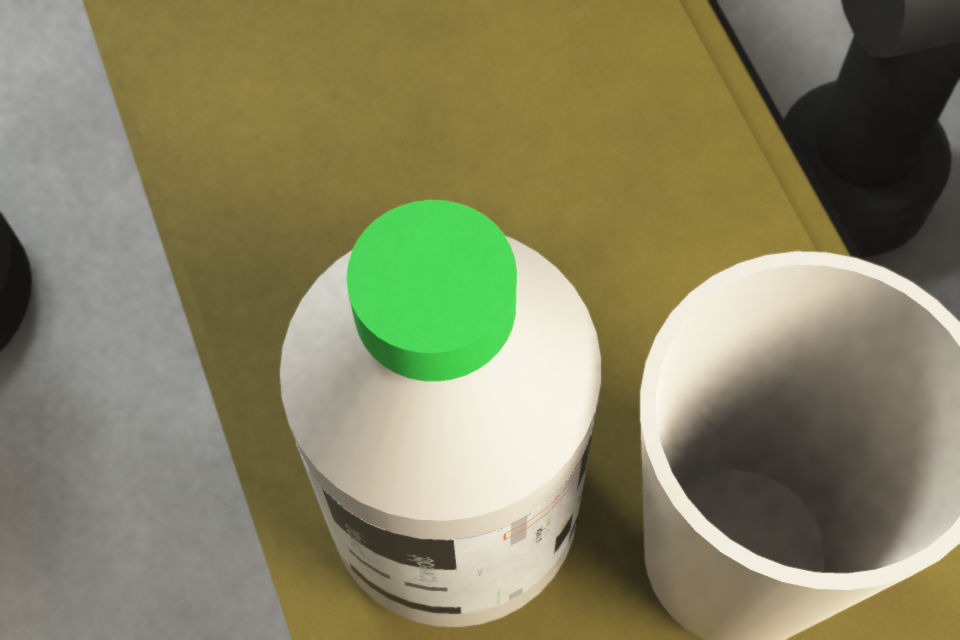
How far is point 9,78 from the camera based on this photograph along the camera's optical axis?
0.623 meters

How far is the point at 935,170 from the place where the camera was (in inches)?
21.94

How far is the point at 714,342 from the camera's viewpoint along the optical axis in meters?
0.301

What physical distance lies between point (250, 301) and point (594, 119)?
0.377 ft

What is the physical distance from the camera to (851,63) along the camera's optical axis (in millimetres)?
508

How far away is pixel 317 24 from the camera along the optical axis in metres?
0.434

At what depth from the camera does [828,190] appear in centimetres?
55.4

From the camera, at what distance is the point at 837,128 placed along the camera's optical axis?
1.759ft

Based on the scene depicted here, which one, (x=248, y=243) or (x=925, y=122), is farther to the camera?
(x=925, y=122)

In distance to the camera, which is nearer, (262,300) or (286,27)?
(262,300)

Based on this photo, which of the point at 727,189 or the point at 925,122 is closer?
the point at 727,189

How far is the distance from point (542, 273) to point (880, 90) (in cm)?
26.1

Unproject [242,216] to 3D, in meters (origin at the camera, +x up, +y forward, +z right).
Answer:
(0.030, 0.406, -0.068)

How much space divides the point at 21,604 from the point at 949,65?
0.385m

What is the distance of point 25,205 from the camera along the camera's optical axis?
596mm

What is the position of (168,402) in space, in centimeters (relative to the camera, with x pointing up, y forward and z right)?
(-3.3, 55.8, -12.3)

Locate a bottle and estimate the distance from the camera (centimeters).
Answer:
(444,412), 25.9 centimeters

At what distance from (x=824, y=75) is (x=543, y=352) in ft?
1.292
